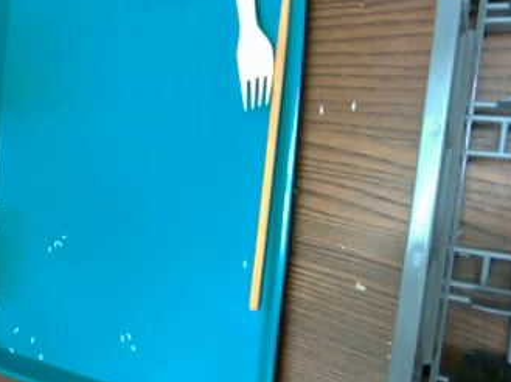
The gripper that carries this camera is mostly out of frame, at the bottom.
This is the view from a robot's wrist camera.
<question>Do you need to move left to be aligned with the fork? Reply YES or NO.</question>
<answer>NO</answer>
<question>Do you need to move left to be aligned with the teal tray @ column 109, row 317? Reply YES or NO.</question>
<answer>YES</answer>
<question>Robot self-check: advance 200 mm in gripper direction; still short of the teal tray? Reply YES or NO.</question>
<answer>YES</answer>
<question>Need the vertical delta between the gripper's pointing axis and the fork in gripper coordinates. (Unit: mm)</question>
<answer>21 up</answer>
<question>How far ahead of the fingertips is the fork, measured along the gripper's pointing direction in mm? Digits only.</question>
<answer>276</answer>
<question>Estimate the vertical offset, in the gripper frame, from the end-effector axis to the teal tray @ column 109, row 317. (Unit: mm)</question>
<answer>183 down</answer>
